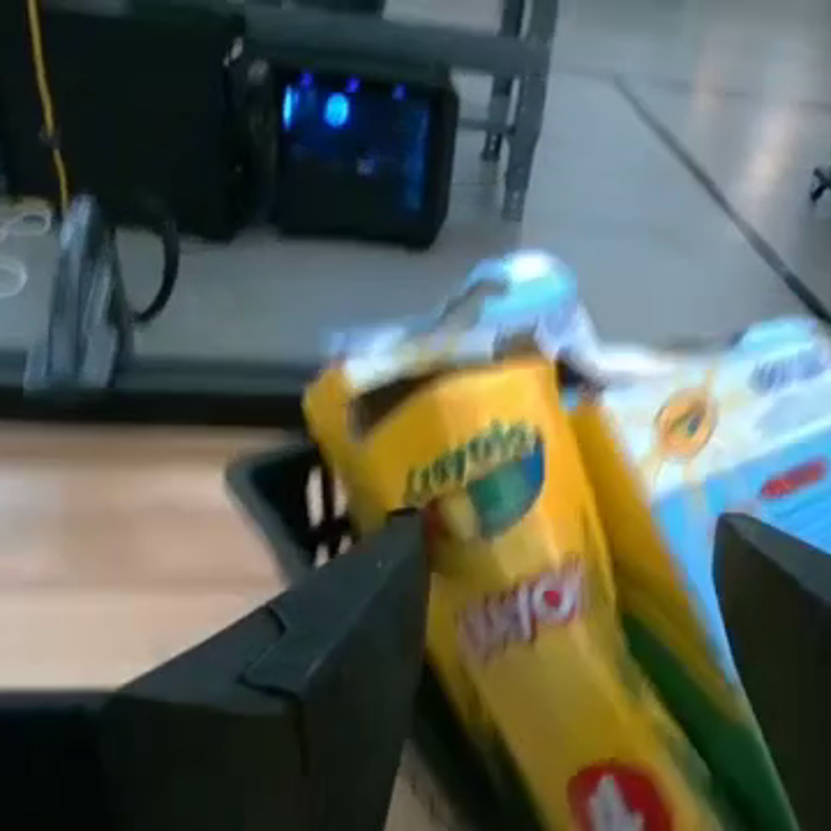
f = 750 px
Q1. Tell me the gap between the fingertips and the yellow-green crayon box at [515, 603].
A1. Looks like 0.013m.

